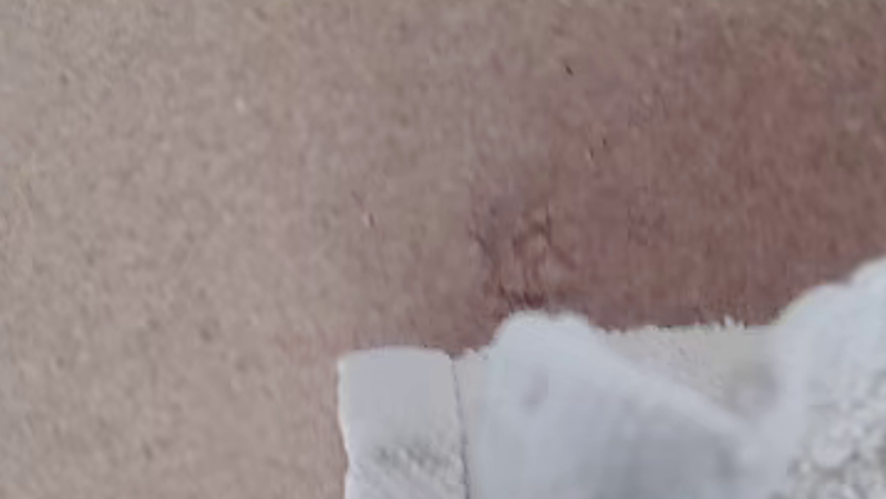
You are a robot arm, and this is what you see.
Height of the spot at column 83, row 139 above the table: 0 mm
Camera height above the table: 203 mm
